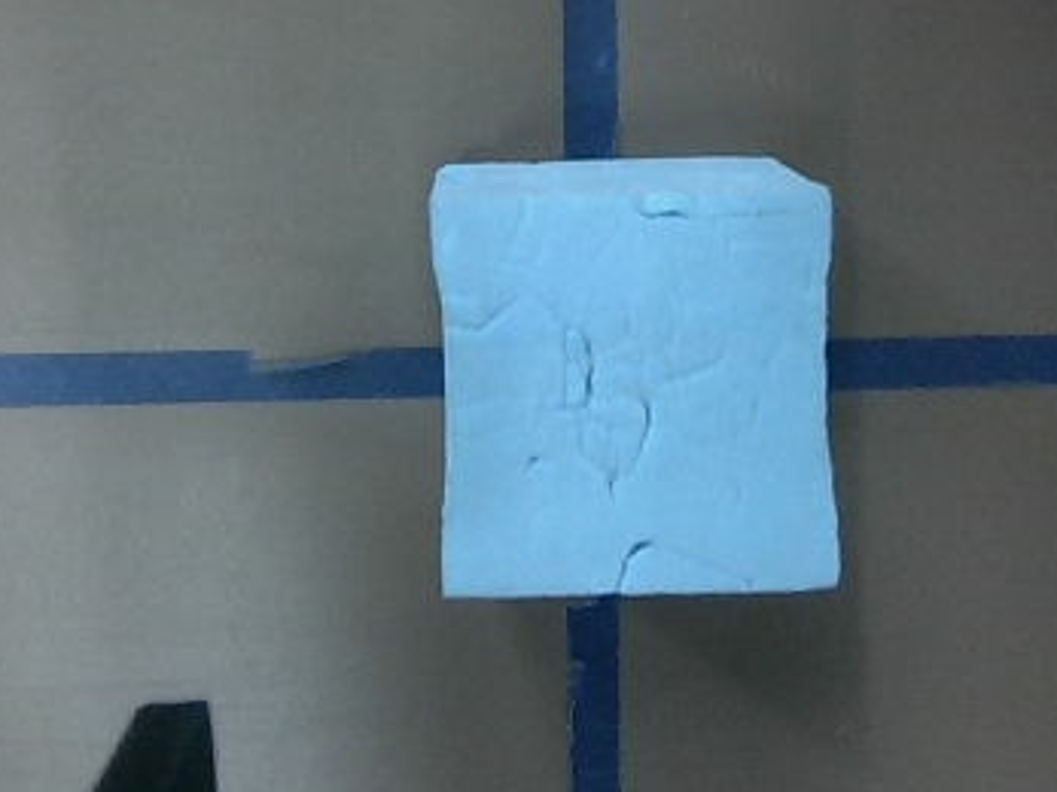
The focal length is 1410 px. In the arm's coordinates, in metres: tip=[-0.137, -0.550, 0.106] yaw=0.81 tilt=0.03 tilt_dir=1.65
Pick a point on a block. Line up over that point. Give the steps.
Block: at (635, 303)
Going straight down, the gripper lands at: (607, 578)
Offset right in the image ≈ 0.004 m
Offset up in the image ≈ 0.041 m
Image right, in the arm's axes = (cos(yaw), sin(yaw)) = (cos(0.81), sin(0.81)) = (0.689, 0.724)
Image up, in the arm's axes = (-sin(yaw), cos(yaw)) = (-0.724, 0.689)
Move = offset right × image right + offset up × image up = 0.004 × (0.689, 0.724) + 0.041 × (-0.724, 0.689) = (-0.027, 0.031) m
New position = tip + move = (-0.137, -0.550) + (-0.027, 0.031) = (-0.164, -0.519) m
Distance to move = √((-0.027)² + 0.031²) = 0.041 m
Already lined up (within 0.02 m)? 0.041 ≥ 0.02, so no
